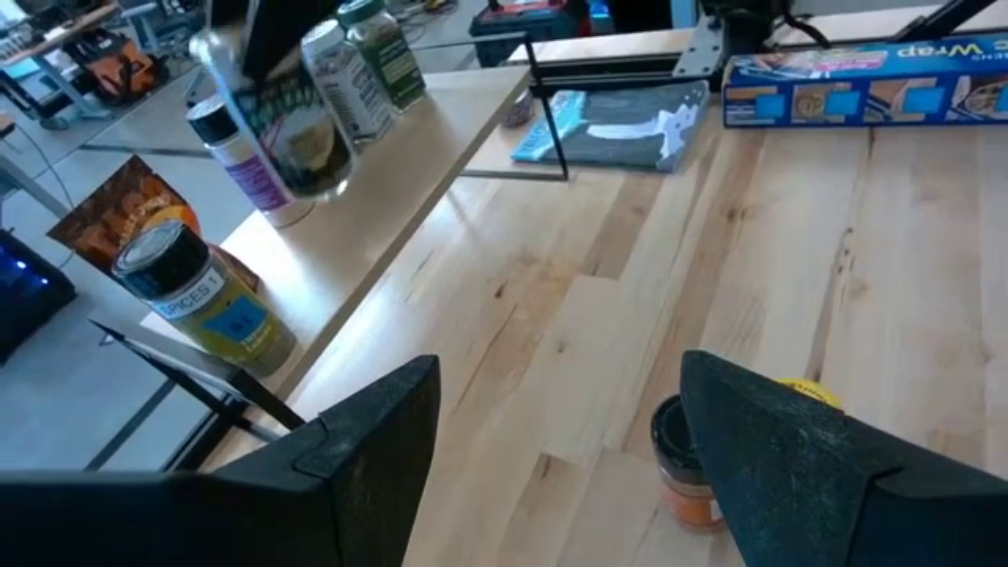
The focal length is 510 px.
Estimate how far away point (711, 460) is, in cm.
9.2
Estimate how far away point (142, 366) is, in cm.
201.4
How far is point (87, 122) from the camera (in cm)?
448.5
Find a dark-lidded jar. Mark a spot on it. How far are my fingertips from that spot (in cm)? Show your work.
Where the fingertips would meet: pixel (555, 377), depth: about 11.0 cm
Dark-lidded jar: pixel (166, 266), depth: about 26.5 cm
Forward = object depth - fingertip depth = 26.5 - 11.0 = 15.5 cm
Right of the fingertips: about -18.9 cm
Down from the fingertips: about -3.0 cm
Distance = sqrt(forward^2 + right^2 + down^2) = sqrt(15.5^2 + (-18.9)^2 + (-3.0)^2) = 24.6 cm
